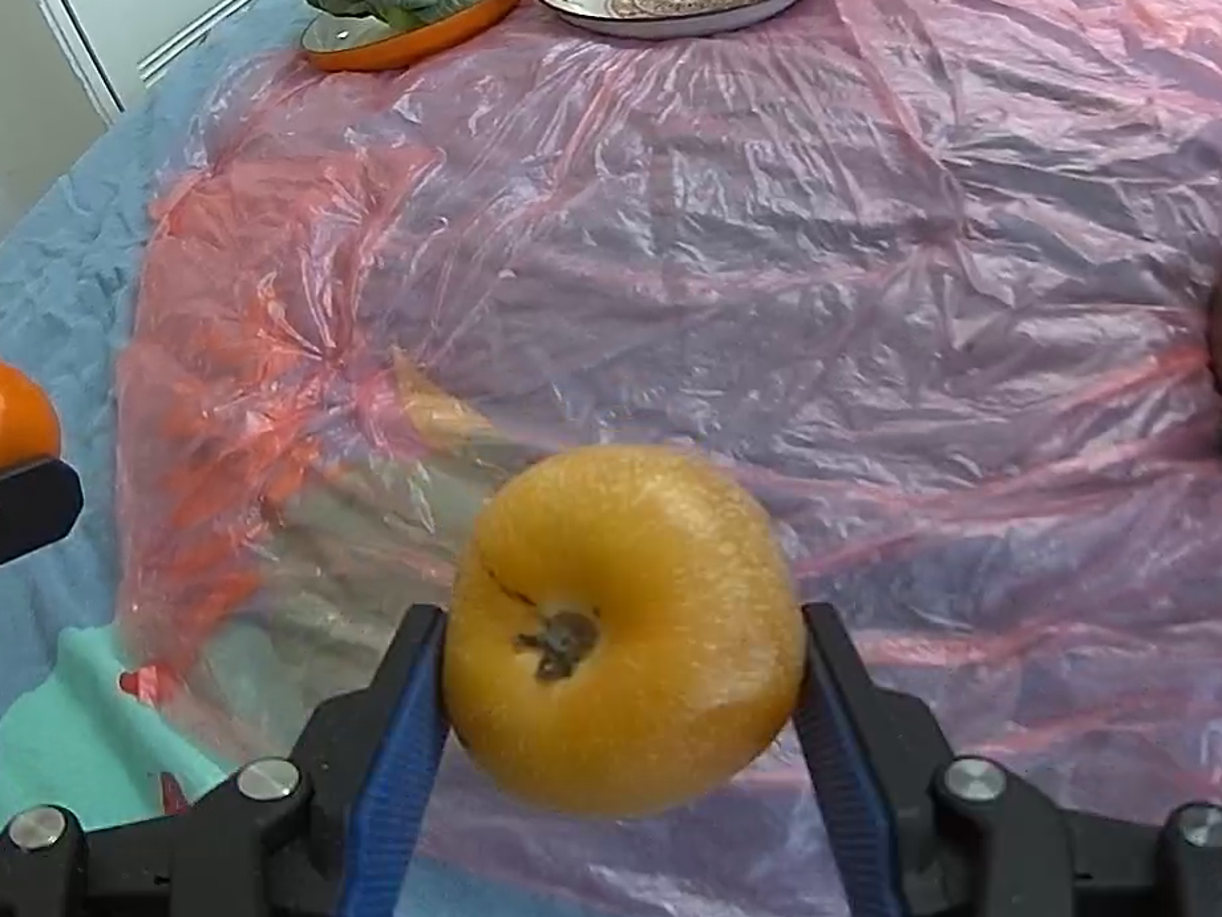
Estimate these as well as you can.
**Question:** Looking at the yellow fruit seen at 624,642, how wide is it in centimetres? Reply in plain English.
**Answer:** To fit around the yellow fruit seen at 624,642, the fingers should spread 4.7 centimetres.

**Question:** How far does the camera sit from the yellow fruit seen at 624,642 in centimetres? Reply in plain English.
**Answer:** From the viewpoint of this photo, the yellow fruit seen at 624,642 is 9.4 centimetres away.

